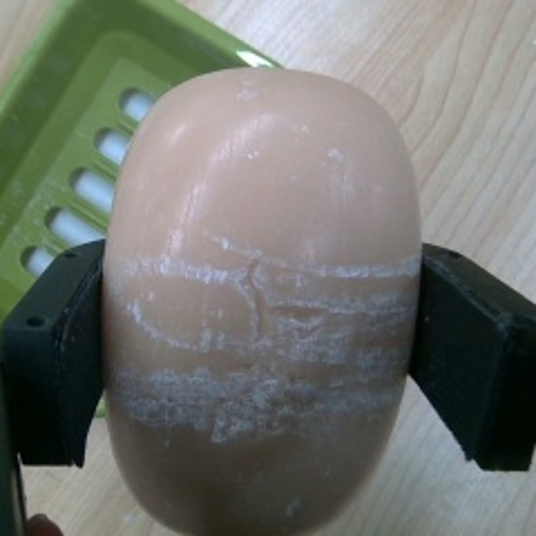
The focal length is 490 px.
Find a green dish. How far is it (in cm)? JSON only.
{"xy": [23, 204], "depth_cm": 17.5}
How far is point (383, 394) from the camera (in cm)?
7.5
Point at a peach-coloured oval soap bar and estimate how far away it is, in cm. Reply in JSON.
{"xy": [262, 260], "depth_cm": 6.5}
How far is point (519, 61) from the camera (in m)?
0.174
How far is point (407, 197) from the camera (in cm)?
7.4
